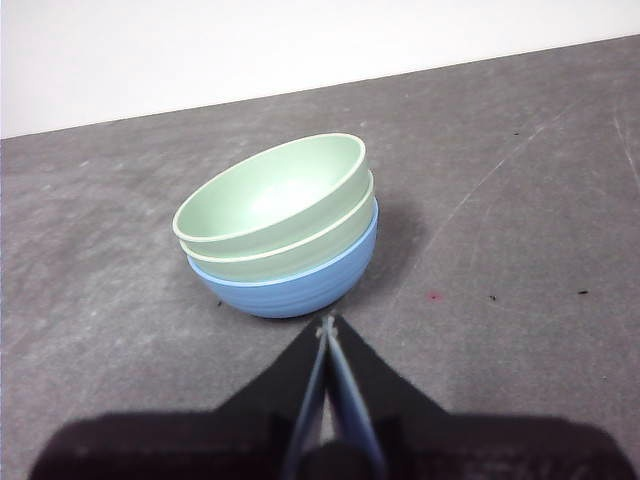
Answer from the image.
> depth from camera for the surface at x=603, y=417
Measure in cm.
Roughly 21.6 centimetres.
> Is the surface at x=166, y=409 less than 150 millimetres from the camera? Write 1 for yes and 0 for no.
0
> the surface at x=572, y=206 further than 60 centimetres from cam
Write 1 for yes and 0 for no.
0
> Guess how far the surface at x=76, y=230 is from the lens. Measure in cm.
It's roughly 49.7 centimetres from the lens.
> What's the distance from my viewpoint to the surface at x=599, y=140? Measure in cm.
I'd say 42.5 centimetres.
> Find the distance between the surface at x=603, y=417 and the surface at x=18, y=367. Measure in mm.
Around 376 millimetres, point to point.
